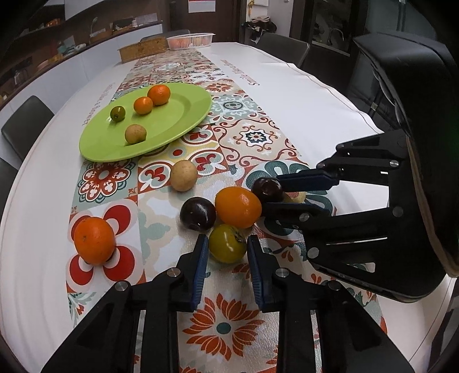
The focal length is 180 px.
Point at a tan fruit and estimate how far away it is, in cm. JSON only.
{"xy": [184, 176], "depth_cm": 15.1}
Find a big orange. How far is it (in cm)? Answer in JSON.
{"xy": [238, 207], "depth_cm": 13.0}
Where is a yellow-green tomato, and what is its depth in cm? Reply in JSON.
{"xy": [227, 243], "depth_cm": 11.5}
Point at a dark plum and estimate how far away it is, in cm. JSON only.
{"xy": [198, 214], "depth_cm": 13.2}
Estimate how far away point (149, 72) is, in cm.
42.1
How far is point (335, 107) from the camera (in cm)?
30.2
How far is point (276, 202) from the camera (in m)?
0.137
